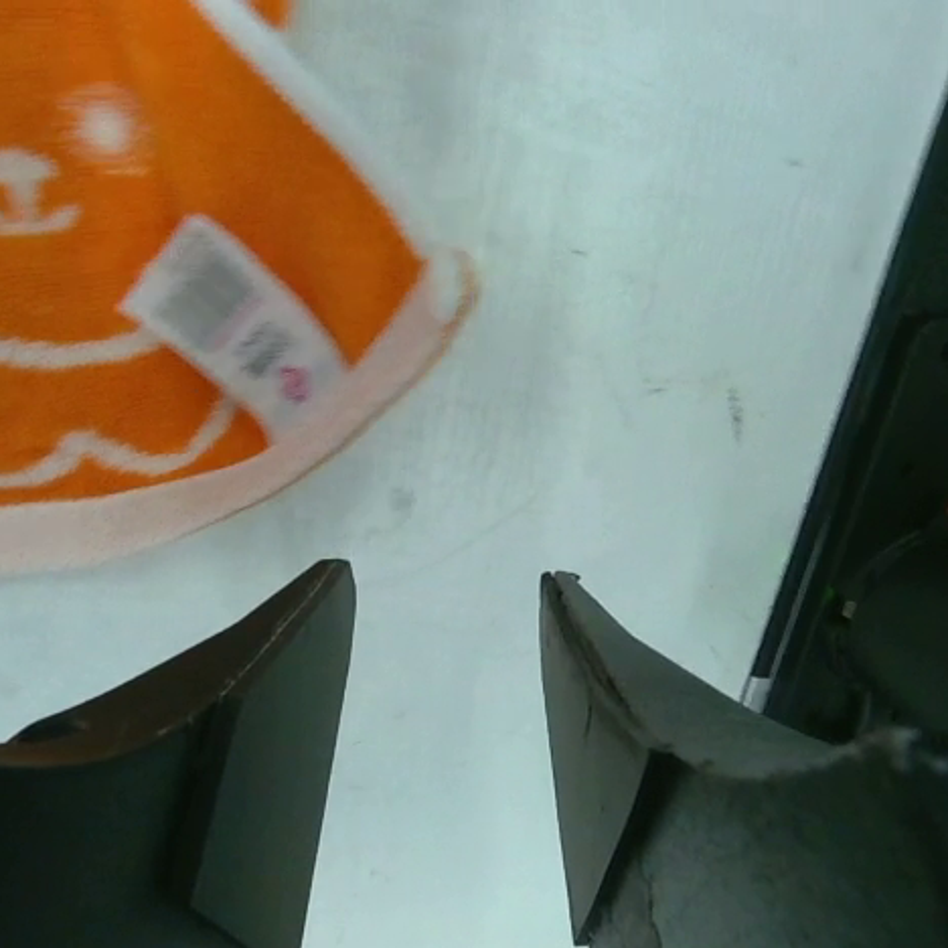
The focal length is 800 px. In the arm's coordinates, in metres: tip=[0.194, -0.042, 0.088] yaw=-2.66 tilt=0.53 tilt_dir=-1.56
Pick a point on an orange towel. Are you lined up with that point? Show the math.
Orange towel: pixel (21, 146)
Going straight down, the gripper lands at: (382, 446)
Gap right in the picture ≈ -0.076 m
Gap up in the picture ≈ 0.076 m
Picture right, in the arm's axes = (cos(yaw), sin(yaw)) = (cos(-2.66), sin(-2.66)) = (-0.886, -0.463)
Picture up, in the arm's axes = (-sin(yaw), cos(yaw)) = (0.463, -0.886)
Move = gap right × picture right + gap up × picture up = -0.076 × (-0.886, -0.463) + 0.076 × (0.463, -0.886) = (0.103, -0.032) m
Target = tip + move = (0.194, -0.042) + (0.103, -0.032) = (0.297, -0.074) m
Distance to move = √(0.103² + (-0.032)²) = 0.108 m
Lined up (within 0.02 m)? 0.108 ≥ 0.02, so no
